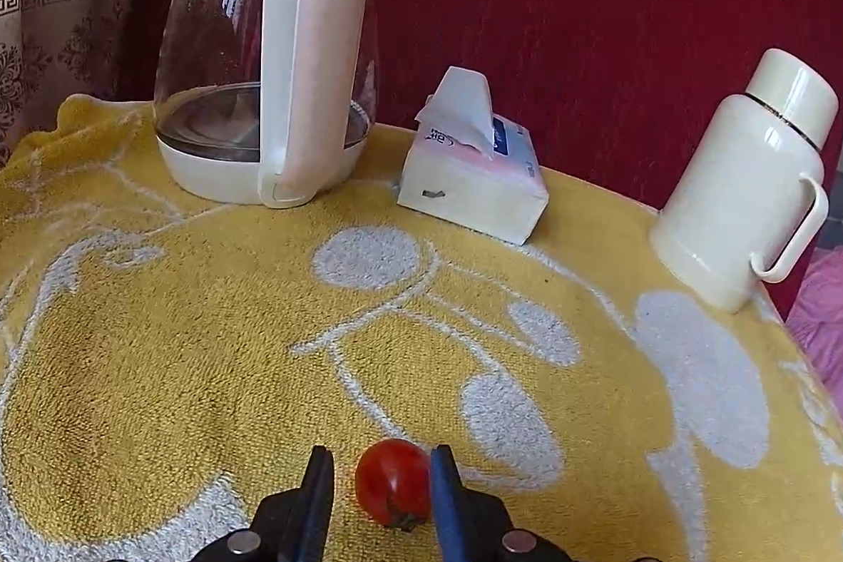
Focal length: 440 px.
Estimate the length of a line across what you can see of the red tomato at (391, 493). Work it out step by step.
True size ≈ 2.9 cm
Opposite edges: (390, 438), (393, 527)
Size in the image = √((393 − 390)² + (527 − 438)²) = 89 px
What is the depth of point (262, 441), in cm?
14.9
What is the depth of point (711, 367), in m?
0.239
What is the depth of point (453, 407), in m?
0.176
